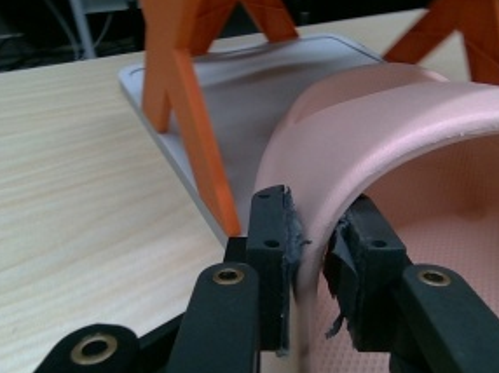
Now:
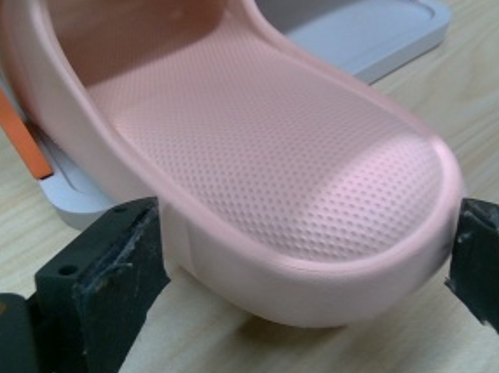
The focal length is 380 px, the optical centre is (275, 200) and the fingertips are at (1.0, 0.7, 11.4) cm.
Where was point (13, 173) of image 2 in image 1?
[194, 227]
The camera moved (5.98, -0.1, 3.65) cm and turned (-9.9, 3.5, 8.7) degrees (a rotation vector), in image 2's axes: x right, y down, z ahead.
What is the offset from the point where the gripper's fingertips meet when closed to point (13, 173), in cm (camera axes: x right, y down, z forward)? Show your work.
Match in image 1: (194, 227)
Lens distortion: small
Without the rotation = (194, 227) rotated by (9.9, -3.5, -8.7) degrees = (170, 175)
Parallax in x = 170 - 13 = 157 px
Pixels from centre = 170 - 275 = -105 px
Depth = (focal length * move right - pixels from centre * move ahead) / parallax = (380 * 5.98 - (-105) * 3.65) / 157 = (2272.4 - (-383.25)) / 157 = 2655.65 / 157 = 16.9 cm
Right of the camera = (x - centre x) * depth / focal length = (13 - 275) * 16.9 / 380 = -11.7 cm
Down from the camera = (y - centre y) * depth / focal length = (173 - 200) * 16.9 / 380 = -1.2 cm
Offset = (right, down, depth) - fingertips = (-11.7, -1.2, 16.9) - (1.0, 0.7, 11.4) = (-12.7, -1.9, 5.5) cm
Would closing now pinch that exact spot? no
